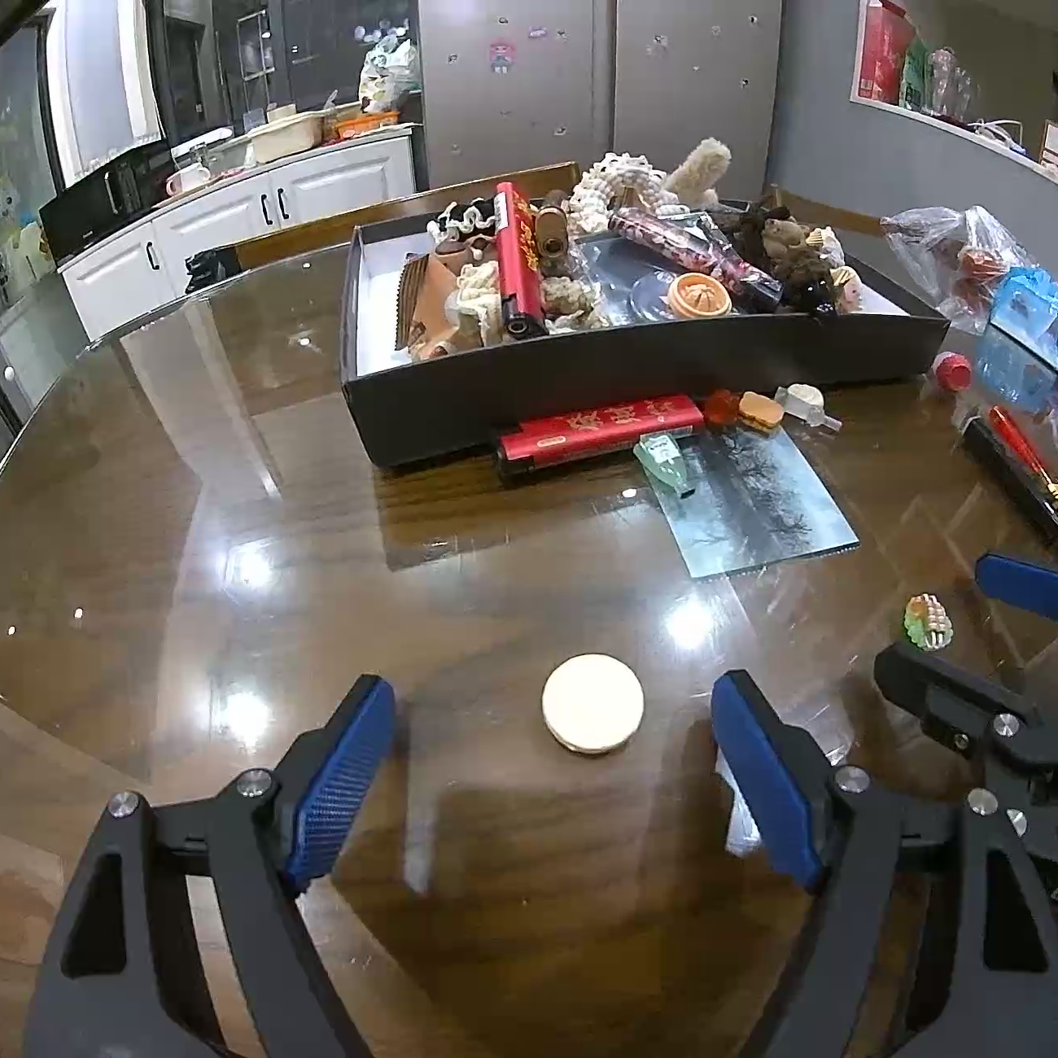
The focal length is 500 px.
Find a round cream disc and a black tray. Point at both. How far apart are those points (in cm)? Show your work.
Round cream disc: at (592, 701), depth ≈ 11.5 cm
Black tray: at (650, 375), depth ≈ 17.6 cm
Gap across the image ≈ 10.4 cm
Depth gap = 17.6 - 11.5 = 6.1 cm
Distance = sqrt(gap across the image^2 + depth gap^2) = sqrt(10.4^2 + 6.1^2) = 12.1 cm
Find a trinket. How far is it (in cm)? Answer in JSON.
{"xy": [928, 622], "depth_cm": 12.7}
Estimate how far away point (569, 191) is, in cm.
45.3
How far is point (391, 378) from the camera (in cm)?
14.5
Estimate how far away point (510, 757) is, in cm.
11.9
